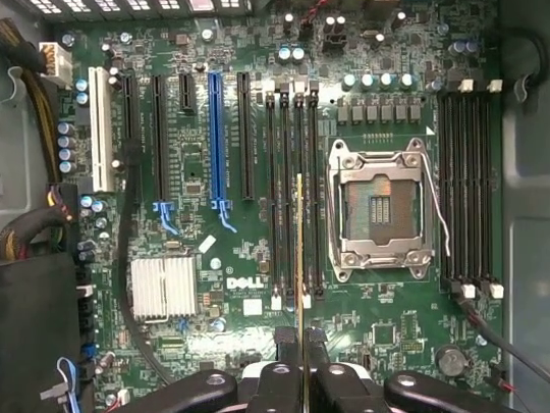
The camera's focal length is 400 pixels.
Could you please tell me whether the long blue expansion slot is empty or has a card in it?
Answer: The blue expansion slot is empty.
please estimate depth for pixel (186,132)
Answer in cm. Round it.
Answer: Depth: 29 centimeters.
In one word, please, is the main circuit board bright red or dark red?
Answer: Green
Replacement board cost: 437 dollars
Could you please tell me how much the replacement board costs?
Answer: 437 dollars
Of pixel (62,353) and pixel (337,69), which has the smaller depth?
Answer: That would be pixel (62,353).
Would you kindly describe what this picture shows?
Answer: It shows a top-down view of a Dell computer motherboard in its case, with memory slots, expansion slots and a processor socket, and a dark gripper reaching in from the bottom edge.
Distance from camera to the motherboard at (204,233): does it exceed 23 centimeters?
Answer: yep
